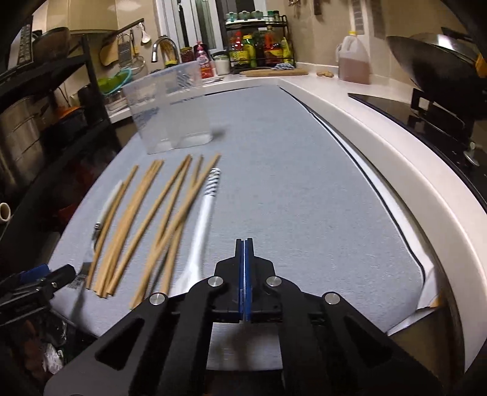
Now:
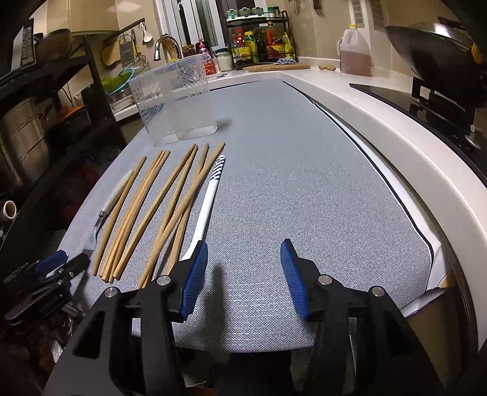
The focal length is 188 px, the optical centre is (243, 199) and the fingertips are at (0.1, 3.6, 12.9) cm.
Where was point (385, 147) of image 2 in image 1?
[382, 165]
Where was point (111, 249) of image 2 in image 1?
[104, 263]
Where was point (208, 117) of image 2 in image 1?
[203, 125]
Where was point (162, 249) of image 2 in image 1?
[155, 266]
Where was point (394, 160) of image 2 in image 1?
[390, 177]
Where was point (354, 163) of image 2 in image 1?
[350, 179]
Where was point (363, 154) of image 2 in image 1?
[359, 171]
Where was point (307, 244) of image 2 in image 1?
[300, 268]
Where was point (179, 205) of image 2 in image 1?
[172, 221]
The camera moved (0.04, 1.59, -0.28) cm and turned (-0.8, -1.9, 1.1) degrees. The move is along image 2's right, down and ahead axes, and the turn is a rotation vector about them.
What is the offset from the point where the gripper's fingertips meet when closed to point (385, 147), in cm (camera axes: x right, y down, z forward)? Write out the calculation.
Match in image 1: (382, 165)
Lens distortion: too large to triangulate
Estimated depth: about 16.9 cm
Right of the camera: about 17.0 cm
Down from the camera: about -6.2 cm
From the fingertips = (right, down, depth) - fingertips = (17.0, -6.2, 16.9) - (0.1, 3.6, 12.9) = (16.9, -9.8, 4.0) cm
Between the fingers? no
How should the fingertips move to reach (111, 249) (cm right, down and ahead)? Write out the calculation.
Match in image 1: (104, 263)
Lens distortion: too large to triangulate
Estimated depth: about 15.9 cm
Right of the camera: about -14.2 cm
Down from the camera: about 5.3 cm
From the fingertips = (right, down, depth) - fingertips = (-14.2, 5.3, 15.9) - (0.1, 3.6, 12.9) = (-14.3, 1.7, 3.0) cm
Between the fingers? no
